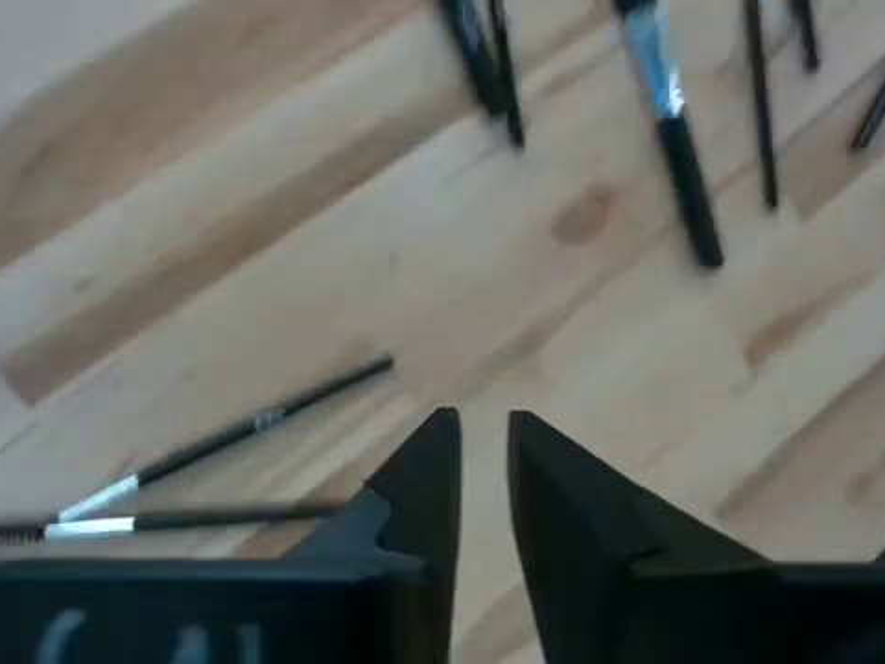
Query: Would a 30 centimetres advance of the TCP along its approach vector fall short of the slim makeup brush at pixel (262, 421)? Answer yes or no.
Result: No
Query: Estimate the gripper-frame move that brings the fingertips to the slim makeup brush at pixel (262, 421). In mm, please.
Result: Go 80 millimetres left, 57 millimetres down and 114 millimetres forward.
